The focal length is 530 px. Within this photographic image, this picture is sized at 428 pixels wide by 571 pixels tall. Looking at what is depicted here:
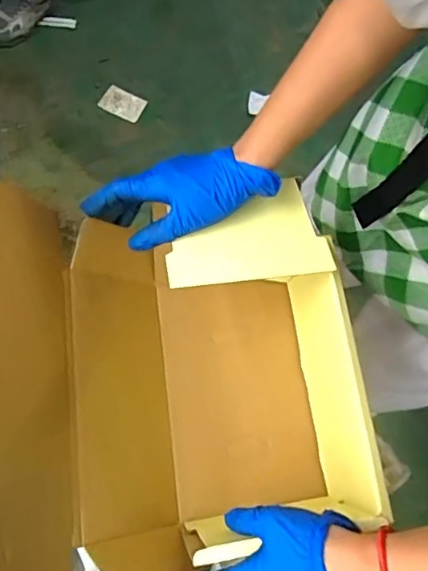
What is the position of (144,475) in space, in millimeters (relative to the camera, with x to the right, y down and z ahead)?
(-63, 168, 471)

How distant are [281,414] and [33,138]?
3.306 ft

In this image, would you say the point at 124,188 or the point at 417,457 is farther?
the point at 417,457

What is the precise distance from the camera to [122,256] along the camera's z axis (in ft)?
1.607

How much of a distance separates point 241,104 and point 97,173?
40.1cm

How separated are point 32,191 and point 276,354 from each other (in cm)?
86.1

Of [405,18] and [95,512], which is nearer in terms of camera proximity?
[405,18]

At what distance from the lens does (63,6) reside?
1335 millimetres

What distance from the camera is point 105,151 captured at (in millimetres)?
1243

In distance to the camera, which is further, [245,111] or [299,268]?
[245,111]

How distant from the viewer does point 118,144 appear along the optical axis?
1266 millimetres

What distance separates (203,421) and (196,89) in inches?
40.85

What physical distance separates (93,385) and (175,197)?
17.9cm

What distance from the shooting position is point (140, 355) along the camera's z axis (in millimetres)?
510

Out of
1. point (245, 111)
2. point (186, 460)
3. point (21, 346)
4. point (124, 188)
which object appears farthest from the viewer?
point (245, 111)

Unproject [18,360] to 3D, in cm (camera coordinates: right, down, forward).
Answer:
(-14.4, 5.4, 37.4)

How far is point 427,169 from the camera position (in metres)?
0.517

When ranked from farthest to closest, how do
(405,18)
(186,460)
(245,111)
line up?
(245,111)
(186,460)
(405,18)

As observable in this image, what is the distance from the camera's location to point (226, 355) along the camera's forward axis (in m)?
0.532

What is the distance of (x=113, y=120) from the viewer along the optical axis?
1277 millimetres

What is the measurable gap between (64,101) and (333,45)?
1048 millimetres

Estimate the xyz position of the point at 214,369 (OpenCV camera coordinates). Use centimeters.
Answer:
(-0.1, 8.2, 52.8)

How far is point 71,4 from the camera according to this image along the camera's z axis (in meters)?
1.347
